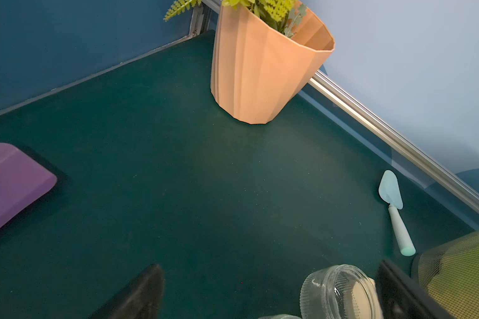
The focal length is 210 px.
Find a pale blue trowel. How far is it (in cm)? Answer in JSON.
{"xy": [389, 191], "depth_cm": 48.3}
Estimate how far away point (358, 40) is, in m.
0.453
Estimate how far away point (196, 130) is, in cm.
34.7
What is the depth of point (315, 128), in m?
0.503
